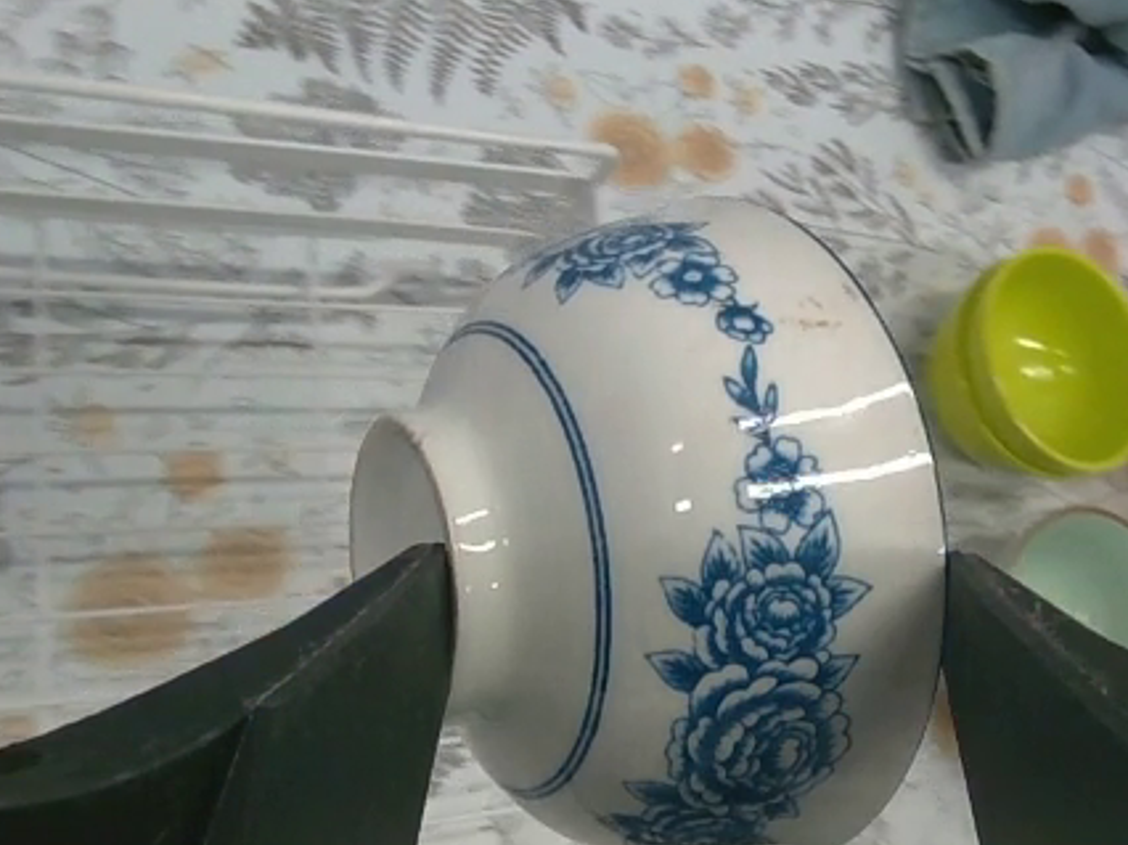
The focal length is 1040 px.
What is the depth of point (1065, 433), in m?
0.523
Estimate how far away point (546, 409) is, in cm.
14.3
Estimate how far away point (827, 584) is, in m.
0.132
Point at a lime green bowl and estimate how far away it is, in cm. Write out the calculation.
Pixel: (1057, 361)
Opposite edges: (1023, 255), (1094, 469)
Size in pixels = √((1094 − 1023)² + (469 − 255)²) = 225 px
Physical size ≈ 10.8 cm
Depth = focal length × physical size ÷ size in pixels = 1040 × 10.8 ÷ 225 = 49.9 cm
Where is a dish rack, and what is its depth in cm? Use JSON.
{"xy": [157, 300], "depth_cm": 38.8}
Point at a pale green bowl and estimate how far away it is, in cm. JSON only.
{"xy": [1086, 560], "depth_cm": 50.7}
